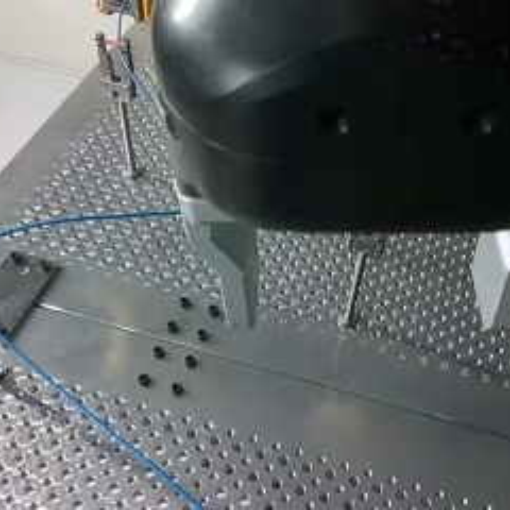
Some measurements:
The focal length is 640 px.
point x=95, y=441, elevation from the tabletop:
0.0 cm
